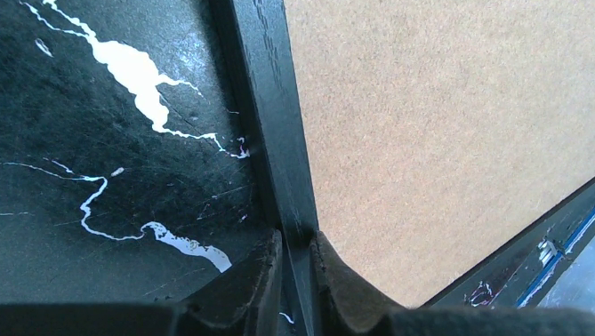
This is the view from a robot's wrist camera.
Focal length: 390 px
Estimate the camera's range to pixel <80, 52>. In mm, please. 96
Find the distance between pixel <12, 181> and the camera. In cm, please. 9.9
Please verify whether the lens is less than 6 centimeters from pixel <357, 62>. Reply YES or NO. NO.
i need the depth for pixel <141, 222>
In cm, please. 12.3
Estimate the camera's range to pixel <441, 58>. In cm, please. 15.7
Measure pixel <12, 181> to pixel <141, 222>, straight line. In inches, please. 1.4
